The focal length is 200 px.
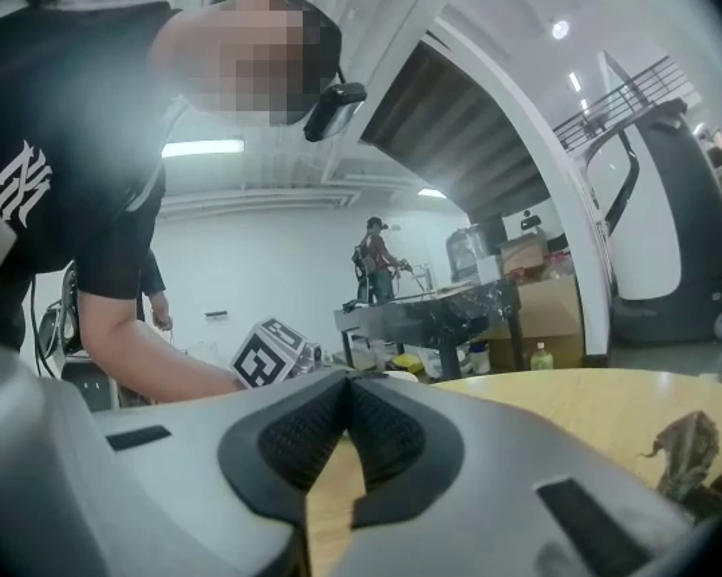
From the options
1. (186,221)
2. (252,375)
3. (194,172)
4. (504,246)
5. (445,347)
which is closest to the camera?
(252,375)

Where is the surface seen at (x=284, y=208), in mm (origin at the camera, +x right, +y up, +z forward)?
(-1160, 1222, 2812)

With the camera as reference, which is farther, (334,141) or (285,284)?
(285,284)

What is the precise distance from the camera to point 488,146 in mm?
1671

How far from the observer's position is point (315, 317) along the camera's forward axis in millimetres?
2804

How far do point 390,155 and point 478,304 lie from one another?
7.431 feet

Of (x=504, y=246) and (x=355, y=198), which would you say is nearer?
(x=504, y=246)

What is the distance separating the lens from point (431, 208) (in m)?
4.107

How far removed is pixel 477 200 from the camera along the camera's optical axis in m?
2.365

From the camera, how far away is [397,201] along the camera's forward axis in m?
3.736

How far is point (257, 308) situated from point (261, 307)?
2.21 inches

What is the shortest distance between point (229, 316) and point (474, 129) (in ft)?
11.704

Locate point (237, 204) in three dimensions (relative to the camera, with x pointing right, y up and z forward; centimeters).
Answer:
(-171.0, 116.1, 238.1)

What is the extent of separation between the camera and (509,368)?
39.56 inches

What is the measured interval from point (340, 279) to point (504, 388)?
2.835 meters

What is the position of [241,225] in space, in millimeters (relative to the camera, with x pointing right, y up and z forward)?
(-1702, 886, 2529)

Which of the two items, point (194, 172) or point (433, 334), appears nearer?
point (433, 334)

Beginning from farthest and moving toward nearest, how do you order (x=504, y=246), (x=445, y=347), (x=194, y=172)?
1. (x=194, y=172)
2. (x=504, y=246)
3. (x=445, y=347)

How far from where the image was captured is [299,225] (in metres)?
2.888

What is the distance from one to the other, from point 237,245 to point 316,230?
1.189 m

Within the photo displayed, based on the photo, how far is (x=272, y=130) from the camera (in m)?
1.699

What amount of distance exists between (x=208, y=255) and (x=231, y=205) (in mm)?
762

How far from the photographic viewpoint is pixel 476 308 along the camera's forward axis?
2.017ft
